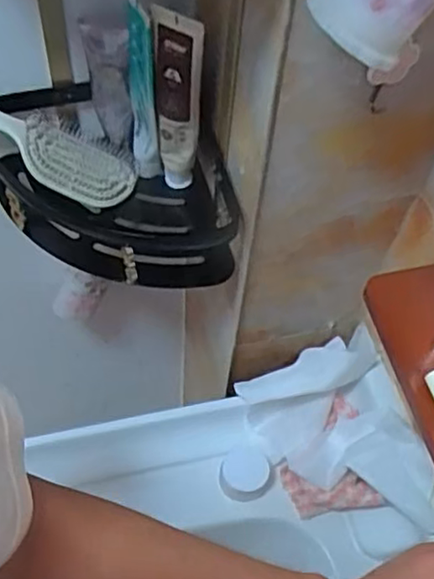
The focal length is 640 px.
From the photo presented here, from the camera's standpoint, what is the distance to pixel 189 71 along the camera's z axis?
1.841ft

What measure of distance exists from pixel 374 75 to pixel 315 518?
453mm

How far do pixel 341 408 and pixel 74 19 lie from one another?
1.537 feet

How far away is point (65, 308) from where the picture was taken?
2.741 ft

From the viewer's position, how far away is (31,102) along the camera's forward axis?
2.133ft

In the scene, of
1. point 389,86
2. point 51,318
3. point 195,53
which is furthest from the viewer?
point 51,318

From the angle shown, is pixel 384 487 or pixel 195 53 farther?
pixel 384 487

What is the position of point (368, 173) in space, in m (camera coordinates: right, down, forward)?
(0.124, -0.092, 0.556)

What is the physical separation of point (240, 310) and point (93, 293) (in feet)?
0.78

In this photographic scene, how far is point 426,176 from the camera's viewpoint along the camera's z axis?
22.67 inches

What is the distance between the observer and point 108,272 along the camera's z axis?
1.990 ft

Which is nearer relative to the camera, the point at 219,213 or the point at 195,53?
the point at 195,53

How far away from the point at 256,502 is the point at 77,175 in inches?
15.62

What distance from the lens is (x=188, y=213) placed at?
0.67m

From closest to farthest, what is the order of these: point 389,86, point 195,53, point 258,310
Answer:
point 389,86, point 195,53, point 258,310

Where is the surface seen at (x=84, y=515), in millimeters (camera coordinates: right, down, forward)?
(-88, 150, 402)

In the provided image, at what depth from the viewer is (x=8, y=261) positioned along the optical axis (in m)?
0.80

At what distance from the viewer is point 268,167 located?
526 millimetres

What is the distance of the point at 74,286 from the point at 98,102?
0.780ft

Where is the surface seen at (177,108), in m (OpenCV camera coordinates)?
(-0.036, -0.156, 0.598)

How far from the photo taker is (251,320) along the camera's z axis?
0.70 metres

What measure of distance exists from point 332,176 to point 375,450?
0.895 ft

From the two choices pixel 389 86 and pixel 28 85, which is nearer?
pixel 389 86
